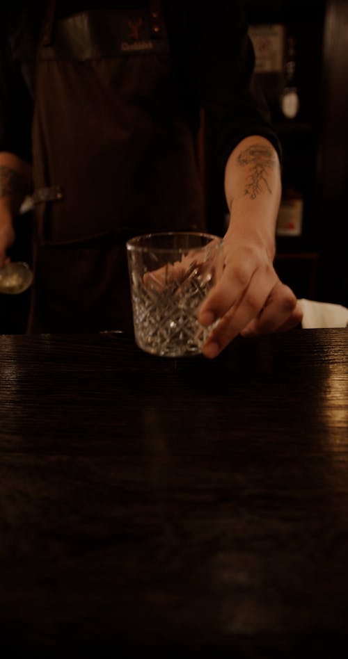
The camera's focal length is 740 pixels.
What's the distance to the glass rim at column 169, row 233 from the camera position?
Looks like 69.1 cm.

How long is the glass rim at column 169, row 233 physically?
close to 8.7 cm

